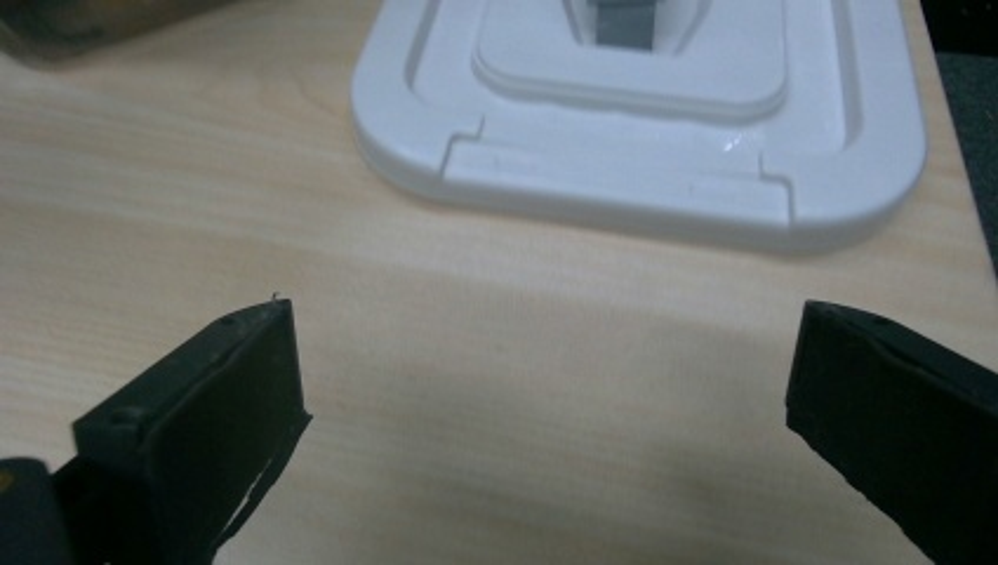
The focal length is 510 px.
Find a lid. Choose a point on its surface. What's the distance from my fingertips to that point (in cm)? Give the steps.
Where the fingertips would meet: at (538, 312), depth ≈ 11.2 cm
Lid: at (636, 130), depth ≈ 15.4 cm
Ahead = object depth − fingertip depth = 15.4 − 11.2 = 4.2 cm
Right of the fingertips ≈ 3.3 cm
Down from the fingertips ≈ -5.2 cm
Total distance = √(ahead² + right² + down²) = √(4.2² + 3.3² + (-5.2)²) = 7.5 cm
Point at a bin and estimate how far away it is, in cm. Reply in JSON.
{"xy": [74, 27], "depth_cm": 19.0}
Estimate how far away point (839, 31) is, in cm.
16.7
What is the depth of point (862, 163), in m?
0.135
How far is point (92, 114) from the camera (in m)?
0.171
